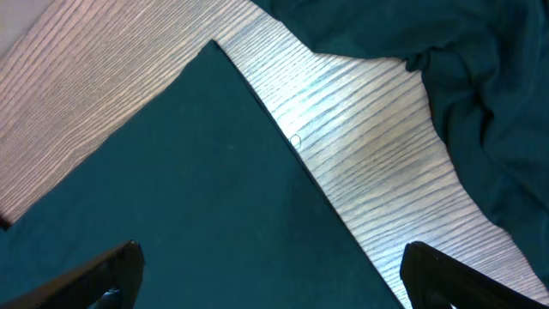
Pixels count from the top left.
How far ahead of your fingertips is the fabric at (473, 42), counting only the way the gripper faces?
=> 6.6 inches.
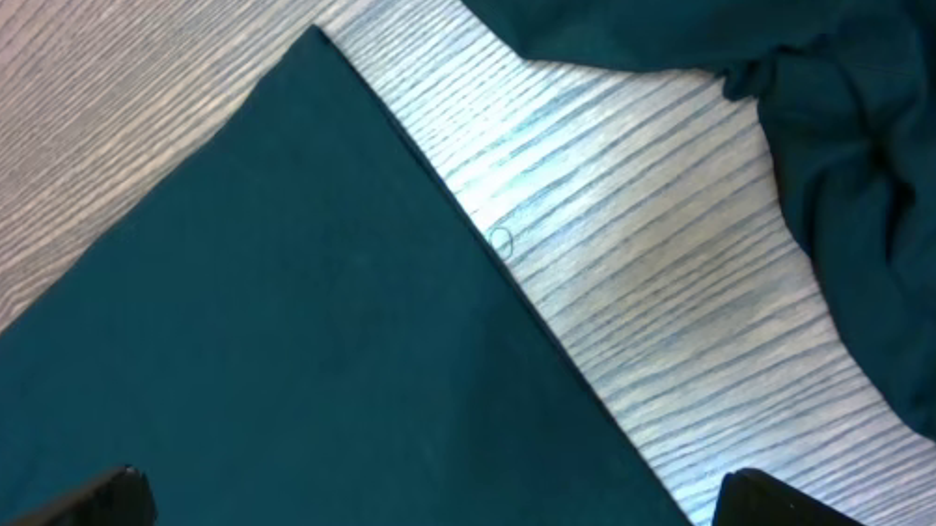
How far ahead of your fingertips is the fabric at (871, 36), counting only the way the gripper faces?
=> 6.5 inches.
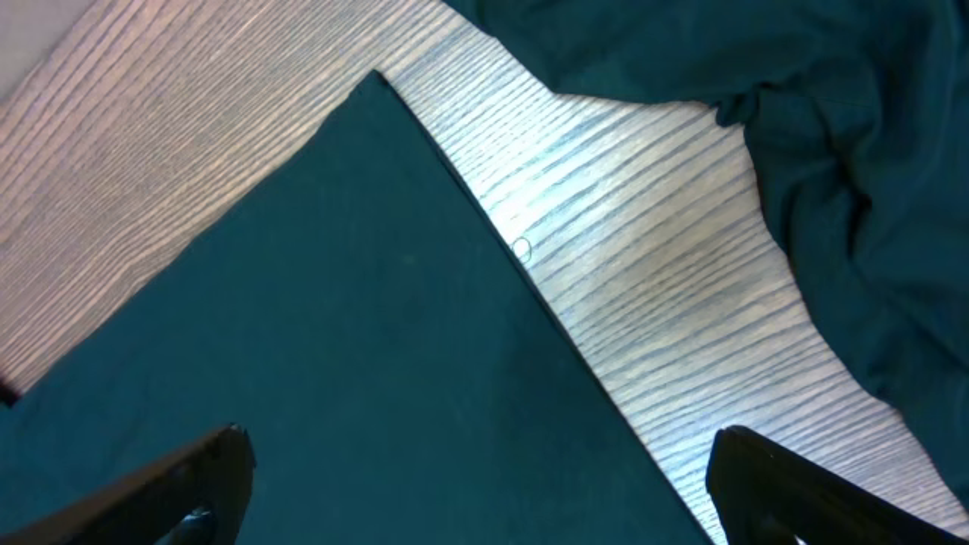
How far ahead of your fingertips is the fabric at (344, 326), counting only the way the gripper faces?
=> 7.8 inches.
